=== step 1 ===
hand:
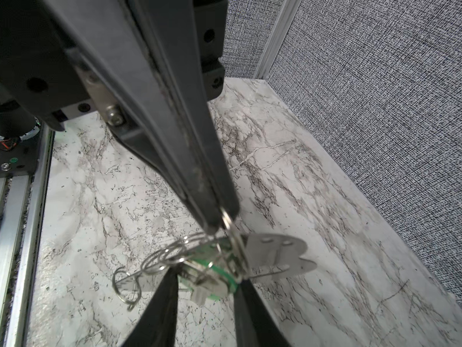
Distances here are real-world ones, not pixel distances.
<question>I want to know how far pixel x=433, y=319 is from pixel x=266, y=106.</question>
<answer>~60.0 cm</answer>
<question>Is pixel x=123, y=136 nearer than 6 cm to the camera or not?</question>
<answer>No</answer>
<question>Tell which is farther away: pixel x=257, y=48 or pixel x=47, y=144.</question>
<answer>Pixel x=257, y=48</answer>
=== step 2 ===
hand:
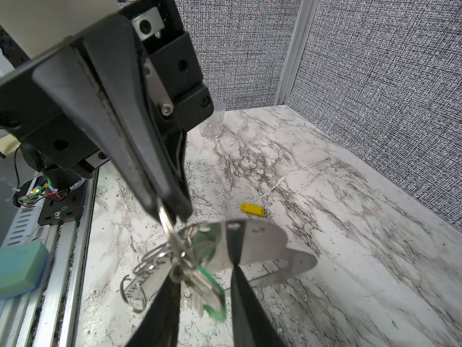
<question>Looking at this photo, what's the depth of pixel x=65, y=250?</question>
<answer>~30.0 cm</answer>
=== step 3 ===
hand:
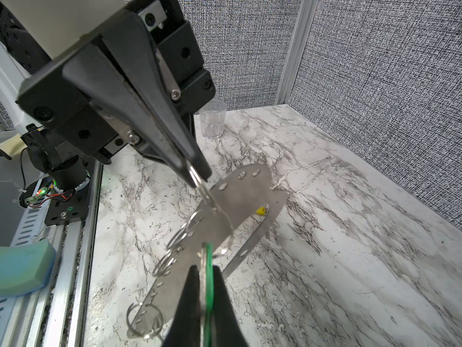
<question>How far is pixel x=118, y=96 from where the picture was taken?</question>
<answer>~7.6 cm</answer>
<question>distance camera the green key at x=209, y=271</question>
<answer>~8.1 cm</answer>
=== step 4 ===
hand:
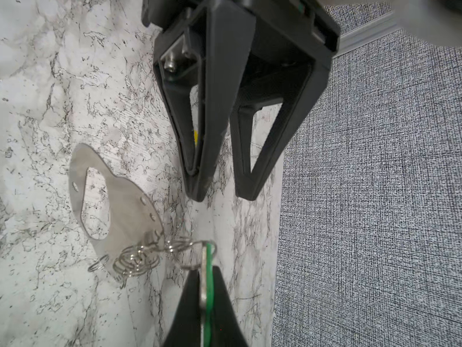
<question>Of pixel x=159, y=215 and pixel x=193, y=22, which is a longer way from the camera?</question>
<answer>Pixel x=159, y=215</answer>
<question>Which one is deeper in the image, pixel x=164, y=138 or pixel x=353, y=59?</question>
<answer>Pixel x=353, y=59</answer>
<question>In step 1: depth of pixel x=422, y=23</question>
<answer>~47.1 cm</answer>
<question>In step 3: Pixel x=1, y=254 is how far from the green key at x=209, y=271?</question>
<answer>~38.3 cm</answer>
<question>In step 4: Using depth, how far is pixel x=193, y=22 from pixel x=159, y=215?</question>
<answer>~29.7 cm</answer>
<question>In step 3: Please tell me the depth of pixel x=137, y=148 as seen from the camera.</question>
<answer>~11.9 cm</answer>
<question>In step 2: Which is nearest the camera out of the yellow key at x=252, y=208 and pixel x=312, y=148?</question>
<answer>The yellow key at x=252, y=208</answer>
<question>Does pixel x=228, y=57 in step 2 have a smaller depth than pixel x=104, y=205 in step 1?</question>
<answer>No</answer>
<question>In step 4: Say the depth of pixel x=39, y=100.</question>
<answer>~20.6 cm</answer>
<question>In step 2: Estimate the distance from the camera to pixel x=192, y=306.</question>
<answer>~28.1 cm</answer>
